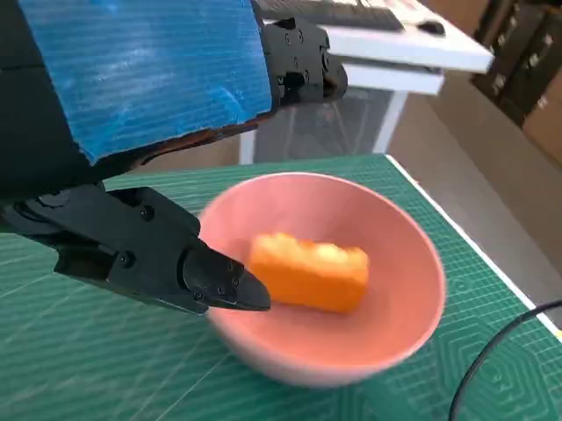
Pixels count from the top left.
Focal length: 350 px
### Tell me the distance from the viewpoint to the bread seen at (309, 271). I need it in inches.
11 inches

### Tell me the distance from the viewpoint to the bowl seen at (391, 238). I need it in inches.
13 inches

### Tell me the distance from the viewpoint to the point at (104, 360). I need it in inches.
11 inches

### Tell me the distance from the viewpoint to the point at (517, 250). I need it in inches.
58 inches

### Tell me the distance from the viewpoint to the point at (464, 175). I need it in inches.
74 inches

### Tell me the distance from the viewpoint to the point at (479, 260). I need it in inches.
17 inches

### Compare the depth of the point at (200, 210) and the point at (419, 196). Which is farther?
The point at (419, 196)

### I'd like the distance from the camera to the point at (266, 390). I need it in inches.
11 inches

